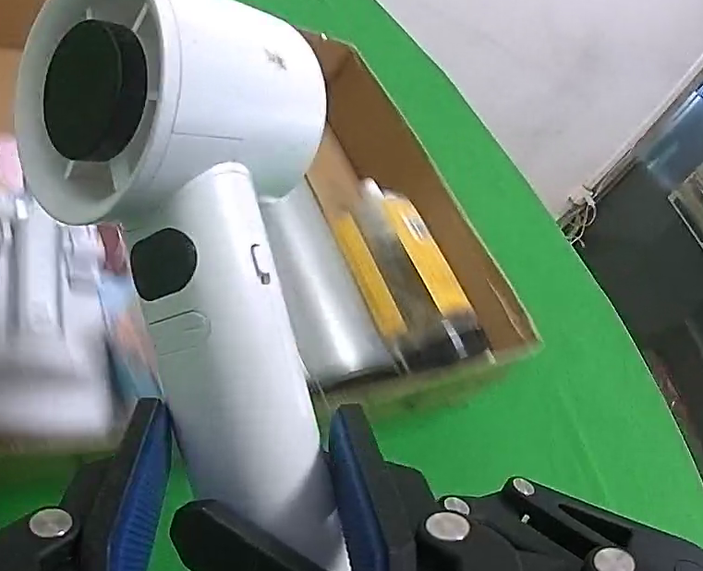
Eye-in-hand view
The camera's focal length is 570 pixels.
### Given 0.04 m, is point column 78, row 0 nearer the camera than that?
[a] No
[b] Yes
a

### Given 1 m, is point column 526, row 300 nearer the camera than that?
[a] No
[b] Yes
b

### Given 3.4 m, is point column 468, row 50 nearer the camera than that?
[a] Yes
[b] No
a

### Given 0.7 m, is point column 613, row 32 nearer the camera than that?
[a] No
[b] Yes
a

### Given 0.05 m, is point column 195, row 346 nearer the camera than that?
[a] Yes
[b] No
b

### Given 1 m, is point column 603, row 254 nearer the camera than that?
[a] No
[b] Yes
a

